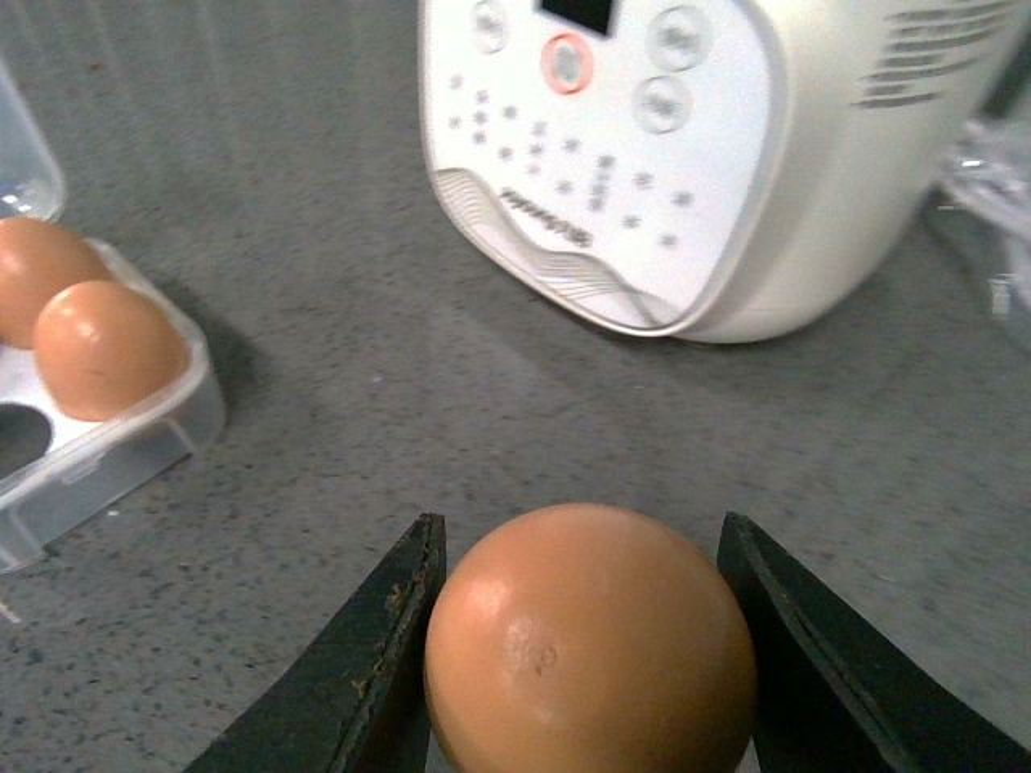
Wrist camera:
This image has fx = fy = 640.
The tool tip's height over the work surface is 10.8 cm.
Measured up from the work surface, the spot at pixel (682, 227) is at 8.0 cm.
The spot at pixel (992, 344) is 0.0 cm above the work surface.
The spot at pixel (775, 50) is 13.9 cm above the work surface.
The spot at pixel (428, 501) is 0.0 cm above the work surface.
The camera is 19.8 cm above the work surface.
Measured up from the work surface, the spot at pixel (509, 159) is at 7.4 cm.
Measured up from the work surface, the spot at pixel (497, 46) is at 11.3 cm.
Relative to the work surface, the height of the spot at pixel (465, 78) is 9.6 cm.
